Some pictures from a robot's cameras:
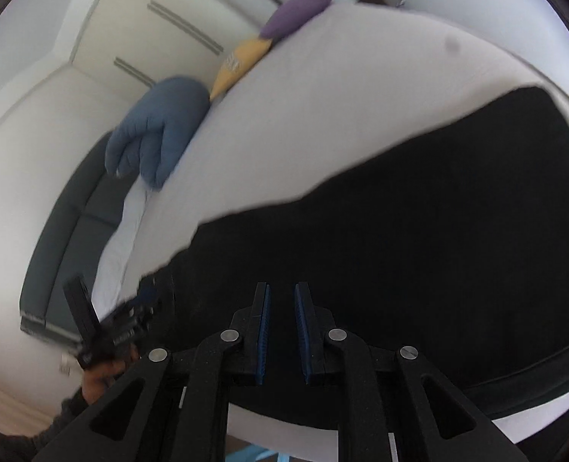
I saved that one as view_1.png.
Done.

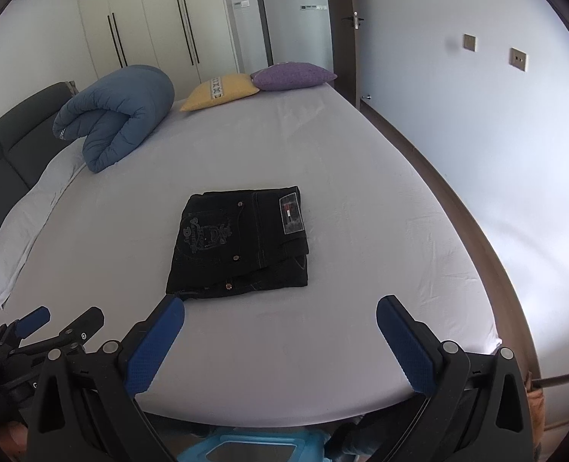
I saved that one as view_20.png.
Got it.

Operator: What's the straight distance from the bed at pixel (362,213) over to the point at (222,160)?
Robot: 420mm
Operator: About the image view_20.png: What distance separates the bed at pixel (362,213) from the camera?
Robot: 434mm
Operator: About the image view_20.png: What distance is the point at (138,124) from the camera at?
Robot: 781mm
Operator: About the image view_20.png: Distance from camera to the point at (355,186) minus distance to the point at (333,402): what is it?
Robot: 239mm
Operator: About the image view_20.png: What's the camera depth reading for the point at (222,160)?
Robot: 634mm
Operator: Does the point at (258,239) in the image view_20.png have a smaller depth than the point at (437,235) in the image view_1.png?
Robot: no
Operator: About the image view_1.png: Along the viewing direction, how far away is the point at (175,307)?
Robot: 231mm
